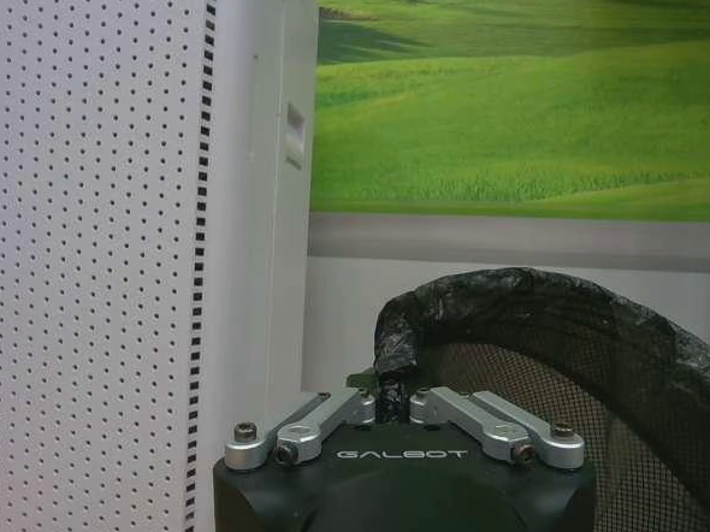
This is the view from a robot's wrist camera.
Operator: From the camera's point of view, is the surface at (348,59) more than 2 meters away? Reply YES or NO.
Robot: NO
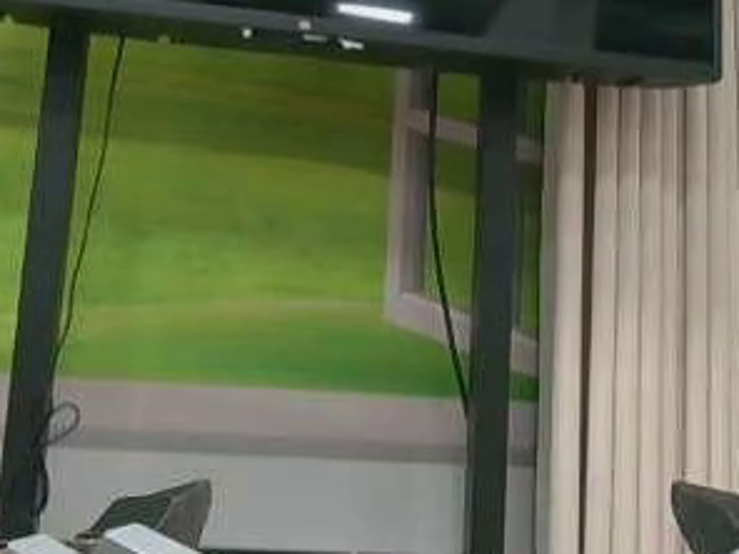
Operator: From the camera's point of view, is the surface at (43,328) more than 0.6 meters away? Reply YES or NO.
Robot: YES
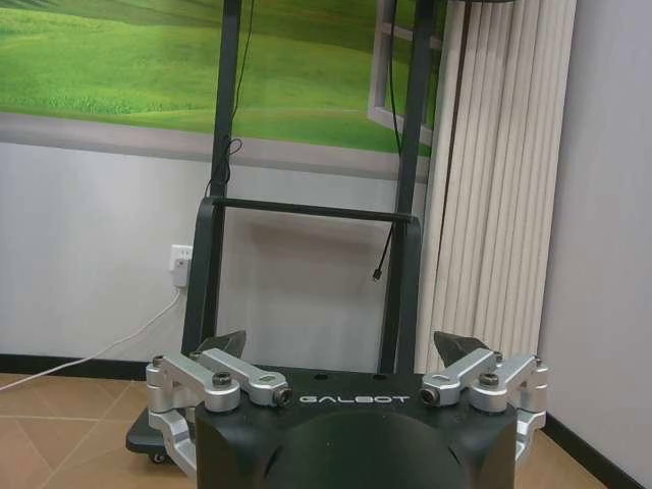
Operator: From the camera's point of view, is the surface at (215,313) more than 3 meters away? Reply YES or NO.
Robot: NO
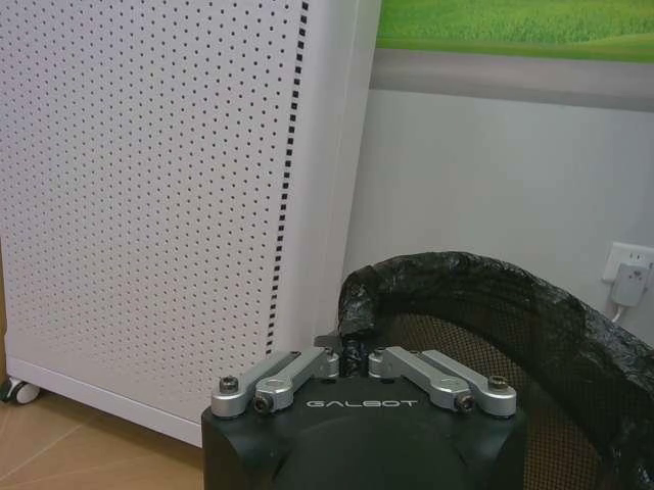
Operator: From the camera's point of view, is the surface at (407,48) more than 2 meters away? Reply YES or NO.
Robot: NO
